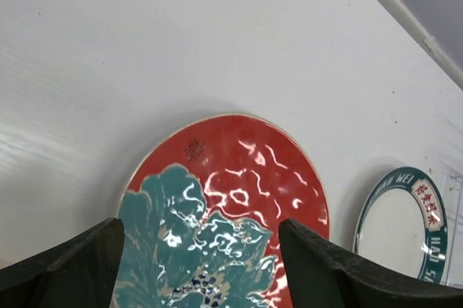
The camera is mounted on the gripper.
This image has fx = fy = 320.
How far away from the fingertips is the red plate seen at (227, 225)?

~13.0 cm

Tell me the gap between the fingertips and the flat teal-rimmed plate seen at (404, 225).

~37.3 cm

